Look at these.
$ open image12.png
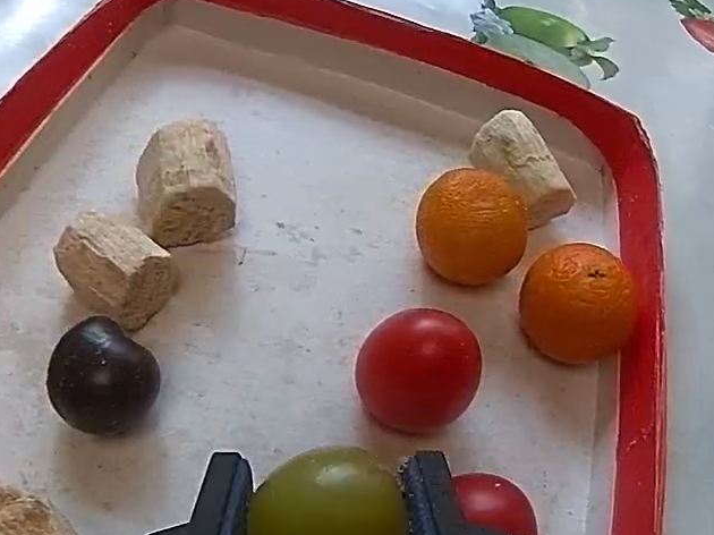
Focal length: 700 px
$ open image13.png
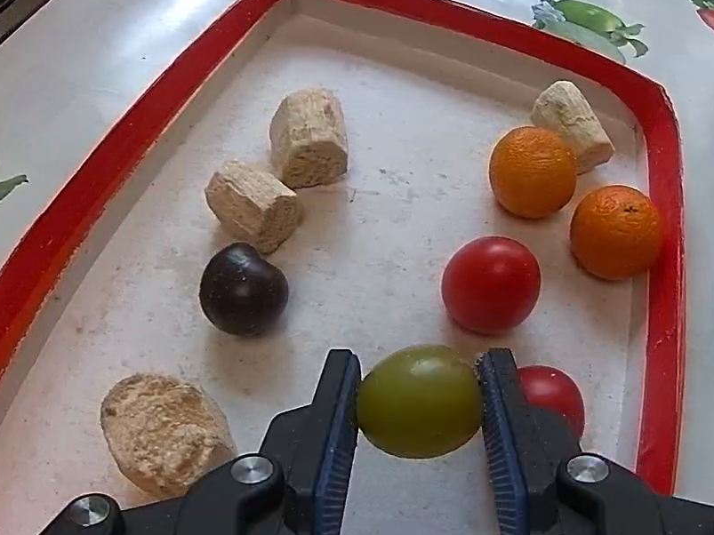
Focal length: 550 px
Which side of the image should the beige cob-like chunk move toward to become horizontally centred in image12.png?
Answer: right
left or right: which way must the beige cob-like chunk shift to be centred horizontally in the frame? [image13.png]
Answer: right
